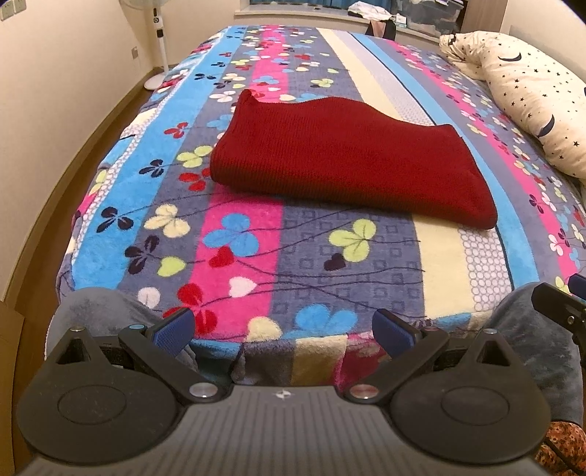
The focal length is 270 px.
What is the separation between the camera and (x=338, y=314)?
32.7cm

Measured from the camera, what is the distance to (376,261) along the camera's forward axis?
0.365 meters

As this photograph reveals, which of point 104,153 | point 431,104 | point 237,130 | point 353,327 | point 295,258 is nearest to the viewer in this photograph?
point 353,327

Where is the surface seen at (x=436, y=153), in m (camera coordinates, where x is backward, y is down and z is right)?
(-0.452, -0.178, 0.295)

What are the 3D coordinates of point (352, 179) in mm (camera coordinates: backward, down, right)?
(-390, -97, 101)

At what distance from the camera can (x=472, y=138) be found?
24.32 inches

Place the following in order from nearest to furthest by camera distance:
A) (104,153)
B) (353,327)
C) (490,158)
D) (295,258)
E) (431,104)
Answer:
(353,327) → (295,258) → (490,158) → (431,104) → (104,153)

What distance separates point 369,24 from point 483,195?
2.048 metres

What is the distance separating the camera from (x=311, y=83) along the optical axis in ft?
2.295

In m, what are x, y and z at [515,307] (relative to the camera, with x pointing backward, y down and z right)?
(-0.304, 0.097, 0.359)

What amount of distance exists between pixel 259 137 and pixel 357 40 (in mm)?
1284

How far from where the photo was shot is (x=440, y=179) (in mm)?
409

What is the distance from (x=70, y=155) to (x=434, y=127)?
5.361 ft

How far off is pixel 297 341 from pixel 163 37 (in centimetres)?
223.3

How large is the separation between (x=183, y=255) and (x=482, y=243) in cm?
48.8

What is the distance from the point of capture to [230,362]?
1.023 ft

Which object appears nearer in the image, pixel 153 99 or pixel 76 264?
pixel 76 264

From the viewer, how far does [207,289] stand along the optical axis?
1.087ft

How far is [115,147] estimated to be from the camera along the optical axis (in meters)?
0.489

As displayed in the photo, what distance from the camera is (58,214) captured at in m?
0.998

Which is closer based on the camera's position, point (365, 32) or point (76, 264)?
point (76, 264)

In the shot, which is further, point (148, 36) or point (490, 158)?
point (148, 36)

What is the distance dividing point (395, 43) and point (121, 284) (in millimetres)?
1889
